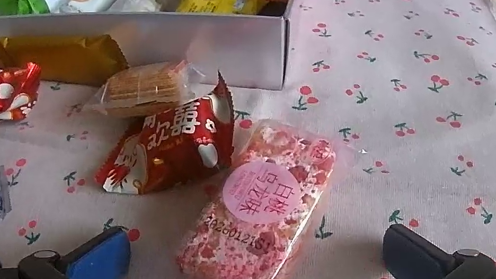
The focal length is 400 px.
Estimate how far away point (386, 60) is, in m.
0.242
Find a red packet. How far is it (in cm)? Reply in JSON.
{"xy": [179, 144], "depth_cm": 15.3}
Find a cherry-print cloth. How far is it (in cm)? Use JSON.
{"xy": [423, 65], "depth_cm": 24.0}
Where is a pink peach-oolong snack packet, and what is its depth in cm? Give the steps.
Pixel: (247, 233)
Endpoints: (222, 190), (301, 234)
Size in the image = √((301 - 222)² + (234 - 190)²) = 90 px
Actual size ≈ 3.2 cm
Distance from the camera = focal length · actual size / size in the image = 400 · 3.2 / 90 = 14.2 cm
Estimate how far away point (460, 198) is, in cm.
16.4
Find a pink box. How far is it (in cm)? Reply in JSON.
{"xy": [247, 46], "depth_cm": 20.3}
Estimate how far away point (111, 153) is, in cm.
18.6
